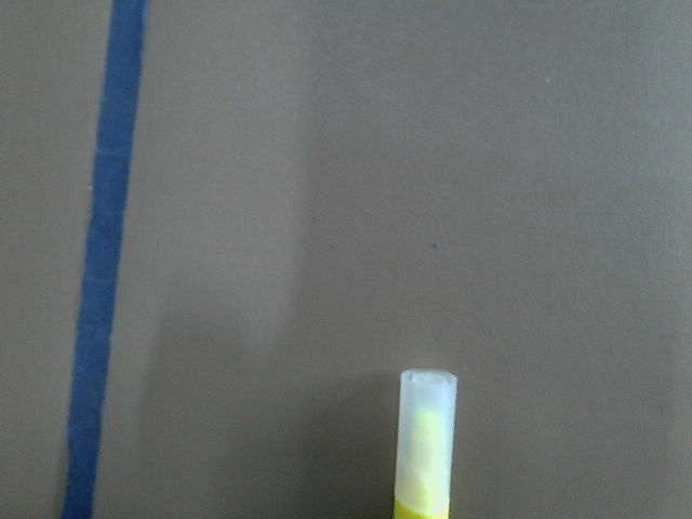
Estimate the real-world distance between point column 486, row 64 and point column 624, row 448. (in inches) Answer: 4.7 in
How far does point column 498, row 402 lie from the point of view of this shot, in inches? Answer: 5.8 in
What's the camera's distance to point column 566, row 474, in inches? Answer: 5.9 in
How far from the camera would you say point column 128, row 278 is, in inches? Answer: 5.6 in
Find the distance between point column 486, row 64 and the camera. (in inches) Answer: 5.5 in
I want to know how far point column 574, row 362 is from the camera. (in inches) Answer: 5.8 in
